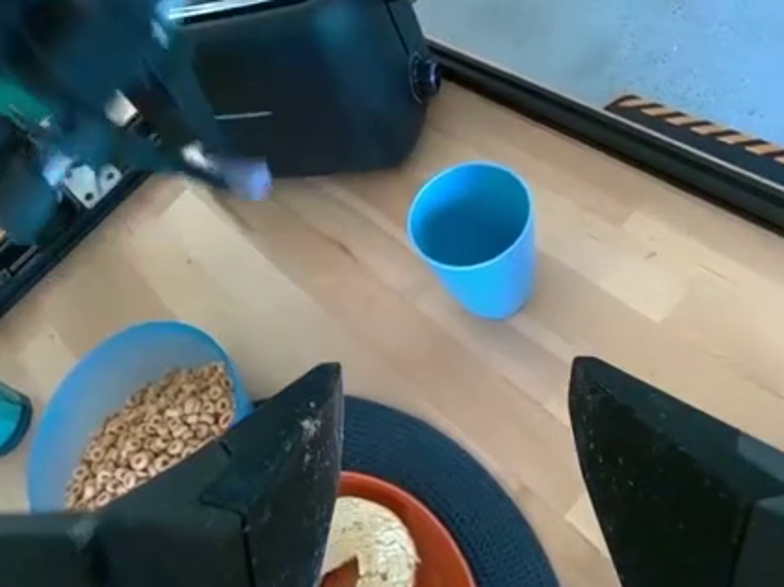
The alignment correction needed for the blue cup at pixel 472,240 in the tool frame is 1.9 inches to the right and 2.4 inches down.
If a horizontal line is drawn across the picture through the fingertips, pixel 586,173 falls above it.
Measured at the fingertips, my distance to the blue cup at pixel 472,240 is 13.2 inches.
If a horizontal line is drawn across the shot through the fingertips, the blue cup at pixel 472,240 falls above it.
